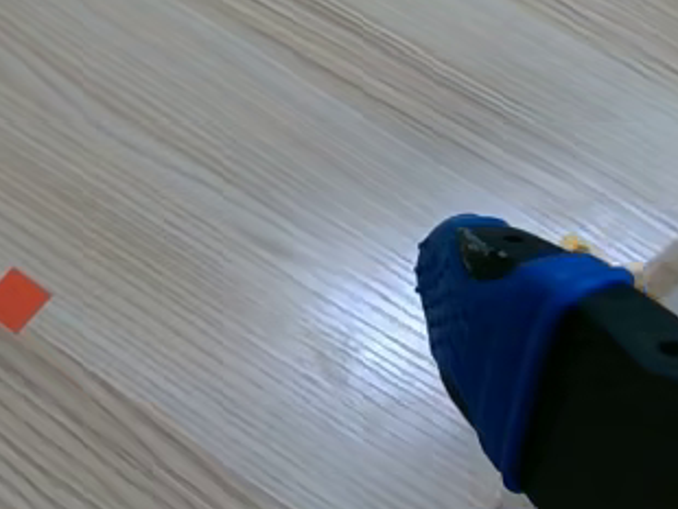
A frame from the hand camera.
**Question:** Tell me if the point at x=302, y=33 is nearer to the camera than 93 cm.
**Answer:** Yes.

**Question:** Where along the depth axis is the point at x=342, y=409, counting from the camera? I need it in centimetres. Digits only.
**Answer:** 32.3

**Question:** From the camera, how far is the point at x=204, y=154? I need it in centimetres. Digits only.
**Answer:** 34.9

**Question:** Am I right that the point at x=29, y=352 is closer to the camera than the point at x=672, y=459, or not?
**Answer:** No.

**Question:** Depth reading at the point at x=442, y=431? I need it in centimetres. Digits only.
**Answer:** 32.8

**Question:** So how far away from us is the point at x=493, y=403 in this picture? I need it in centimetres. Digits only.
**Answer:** 11.2

